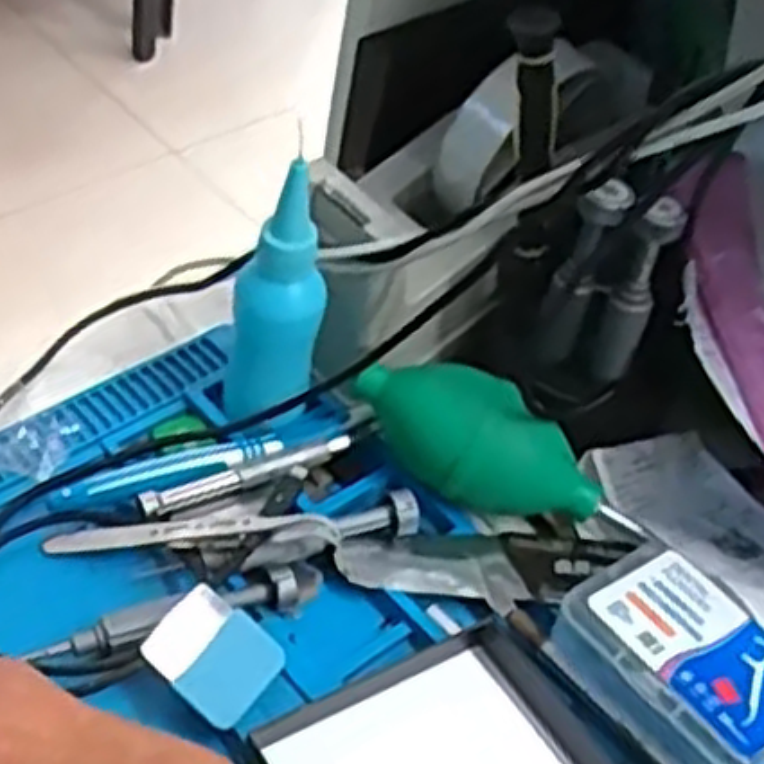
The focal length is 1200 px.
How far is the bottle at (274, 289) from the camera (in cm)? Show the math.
Opposite edges: (294, 159), (268, 410)
Physical span ≈ 9.6 cm
Span in the image = √((294 − 268)² + (410 − 159)²) = 252 px
Distance from the camera = focal length × physical span ÷ span in the image = 1200 × 9.6 ÷ 252 = 45.7 cm
